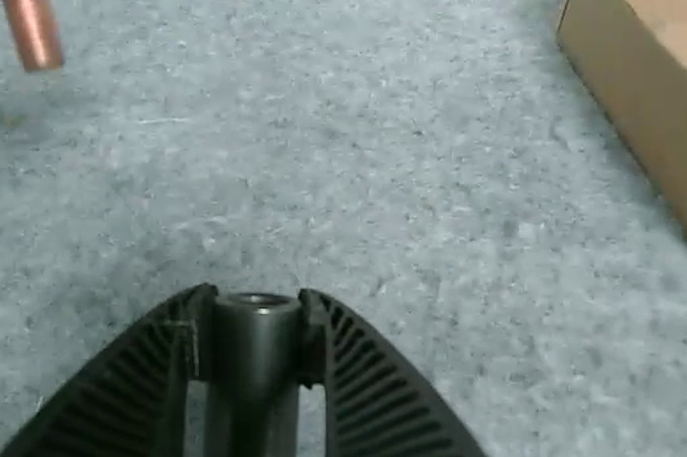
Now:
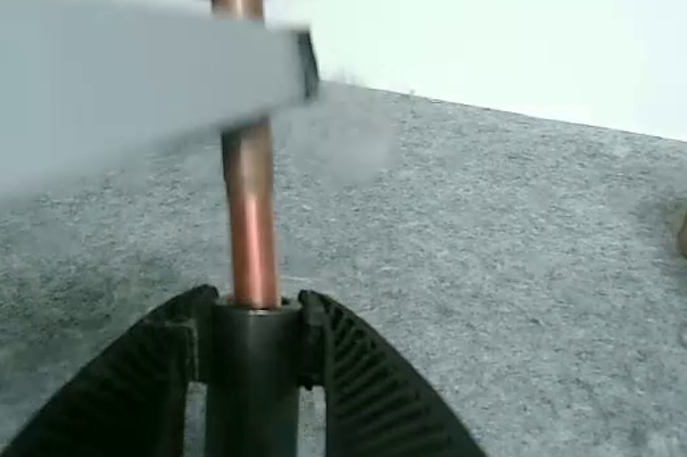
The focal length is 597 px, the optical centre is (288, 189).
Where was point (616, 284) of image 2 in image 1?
[496, 86]
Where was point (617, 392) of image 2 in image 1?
[493, 189]
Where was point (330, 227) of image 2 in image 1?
[210, 61]
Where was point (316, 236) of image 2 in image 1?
[195, 73]
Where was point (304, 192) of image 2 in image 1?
[180, 27]
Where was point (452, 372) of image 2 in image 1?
[339, 192]
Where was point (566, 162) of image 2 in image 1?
out of view
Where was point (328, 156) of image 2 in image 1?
out of view
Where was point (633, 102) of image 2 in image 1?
out of view
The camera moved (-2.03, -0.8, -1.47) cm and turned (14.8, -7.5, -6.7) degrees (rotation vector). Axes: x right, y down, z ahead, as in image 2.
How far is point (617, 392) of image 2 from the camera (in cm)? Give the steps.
In image 1: (493, 189)
Lens distortion: small
Corrected for the turn = (493, 189) rotated by (-14.8, 7.5, 6.7) degrees = (585, 383)
Disparity in x = 585 − 617 = -32 px
Pixels from centre = 585 − 288 = 297 px
Depth = (focal length × move right − pixels from centre × move ahead) / disparity = (597 × (-2.03) − 297 × (-1.47)) / (-32) = (-1211.91 − (-436.59)) / (-32) = -775.32 / (-32) = 24.2 cm
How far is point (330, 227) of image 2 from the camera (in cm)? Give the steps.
In image 1: (210, 61)
Lens distortion: small
Corrected for the turn = (210, 61) rotated by (-14.8, 7.5, 6.7) degrees = (296, 214)
Disparity in x = 296 − 330 = -34 px
Pixels from centre = 296 − 288 = 8 px
Depth = (focal length × move right − pixels from centre × move ahead) / disparity = (597 × (-2.03) − 8 × (-1.47)) / (-34) = (-1211.91 − (-11.76)) / (-34) = -1200.15 / (-34) = 35.3 cm
